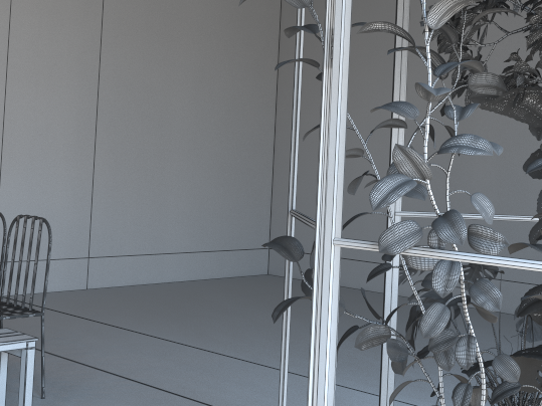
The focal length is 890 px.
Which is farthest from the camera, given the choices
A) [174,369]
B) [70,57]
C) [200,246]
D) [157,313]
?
[200,246]

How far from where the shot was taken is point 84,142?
9.03 m

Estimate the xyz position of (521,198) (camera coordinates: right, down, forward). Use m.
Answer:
(2.41, -0.04, 8.46)

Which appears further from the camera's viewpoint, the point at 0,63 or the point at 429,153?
the point at 429,153

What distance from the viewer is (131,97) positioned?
30.7ft

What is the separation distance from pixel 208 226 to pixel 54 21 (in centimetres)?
290

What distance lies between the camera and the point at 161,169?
971 centimetres

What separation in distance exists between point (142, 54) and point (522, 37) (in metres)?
3.93

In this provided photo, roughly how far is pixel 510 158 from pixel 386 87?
5.68 feet

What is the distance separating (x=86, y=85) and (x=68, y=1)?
0.85 meters

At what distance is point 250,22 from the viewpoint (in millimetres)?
10469

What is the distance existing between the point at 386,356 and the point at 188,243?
263 inches

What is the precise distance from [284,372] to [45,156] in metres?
6.01

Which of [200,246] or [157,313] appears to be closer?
[157,313]

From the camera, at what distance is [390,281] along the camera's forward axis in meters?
3.50

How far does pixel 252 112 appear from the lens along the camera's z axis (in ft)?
34.7

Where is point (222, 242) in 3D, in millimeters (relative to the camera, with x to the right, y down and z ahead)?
(-550, 450, 10398)

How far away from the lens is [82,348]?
20.9 ft

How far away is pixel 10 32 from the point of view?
838cm

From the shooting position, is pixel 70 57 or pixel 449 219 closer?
pixel 449 219

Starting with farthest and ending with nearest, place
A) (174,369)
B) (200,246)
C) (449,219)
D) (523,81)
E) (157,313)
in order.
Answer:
(200,246) → (157,313) → (174,369) → (523,81) → (449,219)

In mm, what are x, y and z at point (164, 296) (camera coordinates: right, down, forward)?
(-1027, 903, 8848)

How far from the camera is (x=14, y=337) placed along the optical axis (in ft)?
14.1
